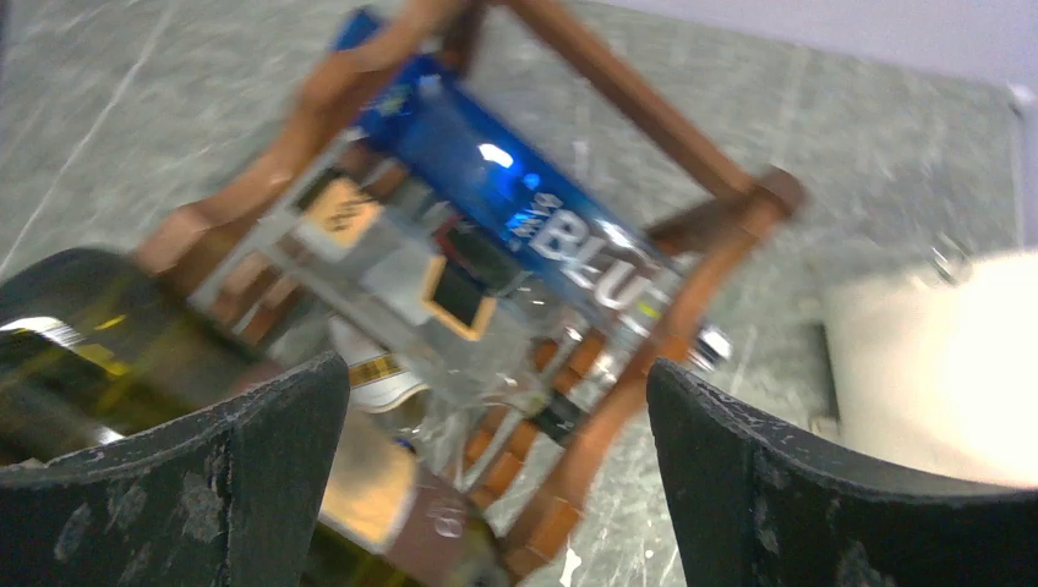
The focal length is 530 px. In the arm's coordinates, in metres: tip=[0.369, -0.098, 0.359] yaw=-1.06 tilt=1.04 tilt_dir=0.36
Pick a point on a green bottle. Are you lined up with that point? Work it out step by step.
Green bottle: pixel (75, 368)
Spot straight below the gripper: (435, 363)
Offset right in the picture ≈ -0.124 m
Offset up in the picture ≈ -0.005 m
Picture right, in the arm's axes = (cos(yaw), sin(yaw)) = (cos(-1.06), sin(-1.06)) = (0.489, -0.872)
Picture up, in the arm's axes = (-sin(yaw), cos(yaw)) = (0.872, 0.489)
Move = offset right × picture right + offset up × picture up = -0.124 × (0.489, -0.872) + (-0.005) × (0.872, 0.489) = (-0.065, 0.106) m
Goal = tip + move = (0.369, -0.098) + (-0.065, 0.106) = (0.304, 0.008) m
Length of the move = √((-0.065)² + 0.106²) = 0.124 m
Lined up (within 0.02 m)? 0.124 ≥ 0.02, so no
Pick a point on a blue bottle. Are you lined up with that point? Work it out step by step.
Blue bottle: pixel (540, 202)
Spot straight below the gripper: (435, 363)
Offset right in the picture ≈ 0.056 m
Offset up in the picture ≈ 0.097 m
Picture right, in the arm's axes = (cos(yaw), sin(yaw)) = (cos(-1.06), sin(-1.06)) = (0.489, -0.872)
Picture up, in the arm's axes = (-sin(yaw), cos(yaw)) = (0.872, 0.489)
Move = offset right × picture right + offset up × picture up = 0.056 × (0.489, -0.872) + 0.097 × (0.872, 0.489) = (0.112, -0.001) m
Goal = tip + move = (0.369, -0.098) + (0.112, -0.001) = (0.481, -0.099) m
Length of the move = √(0.112² + (-0.001)²) = 0.112 m
Lined up (within 0.02 m)? 0.112 ≥ 0.02, so no
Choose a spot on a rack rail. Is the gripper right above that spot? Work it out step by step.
Rack rail: pixel (724, 234)
Spot straight below the gripper: (435, 363)
Offset right in the picture ≈ 0.146 m
Offset up in the picture ≈ 0.073 m
Picture right, in the arm's axes = (cos(yaw), sin(yaw)) = (cos(-1.06), sin(-1.06)) = (0.489, -0.872)
Picture up, in the arm's axes = (-sin(yaw), cos(yaw)) = (0.872, 0.489)
Move = offset right × picture right + offset up × picture up = 0.146 × (0.489, -0.872) + 0.073 × (0.872, 0.489) = (0.135, -0.092) m
Goal = tip + move = (0.369, -0.098) + (0.135, -0.092) = (0.504, -0.190) m
Length of the move = √(0.135² + (-0.092)²) = 0.163 m
Lined up (within 0.02 m)? 0.163 ≥ 0.02, so no
